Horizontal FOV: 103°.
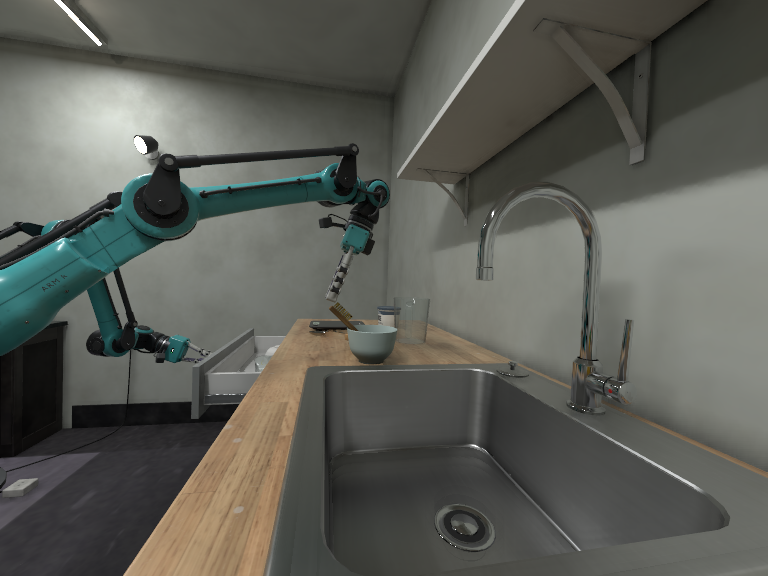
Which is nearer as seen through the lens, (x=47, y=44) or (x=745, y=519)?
(x=745, y=519)

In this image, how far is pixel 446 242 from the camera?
130.8 centimetres

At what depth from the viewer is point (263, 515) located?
25.5 cm

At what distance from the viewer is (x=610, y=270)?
551 millimetres

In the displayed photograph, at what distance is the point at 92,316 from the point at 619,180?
116.20 inches

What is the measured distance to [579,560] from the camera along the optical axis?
22.2 cm

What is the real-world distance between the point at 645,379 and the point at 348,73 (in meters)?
2.52

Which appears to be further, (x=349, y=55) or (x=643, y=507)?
(x=349, y=55)

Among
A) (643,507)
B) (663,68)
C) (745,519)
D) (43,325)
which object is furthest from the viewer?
(663,68)

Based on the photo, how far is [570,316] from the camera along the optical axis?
0.64 meters

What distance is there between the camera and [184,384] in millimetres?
2261

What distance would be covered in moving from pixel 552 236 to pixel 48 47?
3.30 metres

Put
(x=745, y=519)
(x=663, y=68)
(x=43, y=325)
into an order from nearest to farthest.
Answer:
1. (x=745, y=519)
2. (x=43, y=325)
3. (x=663, y=68)

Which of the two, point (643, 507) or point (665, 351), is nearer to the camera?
point (643, 507)

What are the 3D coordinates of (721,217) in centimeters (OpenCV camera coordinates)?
(43.9, -9.2, 39.8)

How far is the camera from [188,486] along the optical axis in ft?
0.94

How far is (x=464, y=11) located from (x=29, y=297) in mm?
1571

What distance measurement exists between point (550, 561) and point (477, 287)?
85.6 cm

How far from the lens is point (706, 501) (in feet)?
0.98

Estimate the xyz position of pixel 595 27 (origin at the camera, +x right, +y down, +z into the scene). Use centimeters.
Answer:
(32.3, -39.8, 46.8)

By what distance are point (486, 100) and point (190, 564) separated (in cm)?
82.9

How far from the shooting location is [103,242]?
18.88 inches

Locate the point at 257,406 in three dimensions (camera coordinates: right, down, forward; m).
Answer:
(-0.193, 0.181, 0.468)
